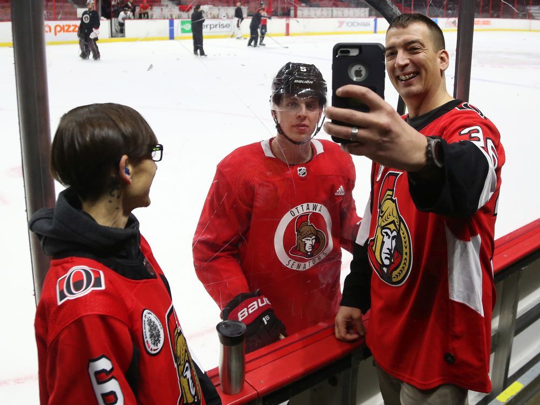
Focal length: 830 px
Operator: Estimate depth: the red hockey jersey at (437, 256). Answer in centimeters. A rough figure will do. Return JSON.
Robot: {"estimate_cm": 196}
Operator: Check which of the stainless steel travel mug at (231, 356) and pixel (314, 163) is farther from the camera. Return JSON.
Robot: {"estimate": "pixel (314, 163)"}
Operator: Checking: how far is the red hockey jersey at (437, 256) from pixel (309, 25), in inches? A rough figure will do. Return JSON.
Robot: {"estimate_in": 31}
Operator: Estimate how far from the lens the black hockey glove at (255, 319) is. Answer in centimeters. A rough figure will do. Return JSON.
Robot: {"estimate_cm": 231}
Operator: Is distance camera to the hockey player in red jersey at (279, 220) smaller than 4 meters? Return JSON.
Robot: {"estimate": true}
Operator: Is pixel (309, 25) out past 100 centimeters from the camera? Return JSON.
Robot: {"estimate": true}
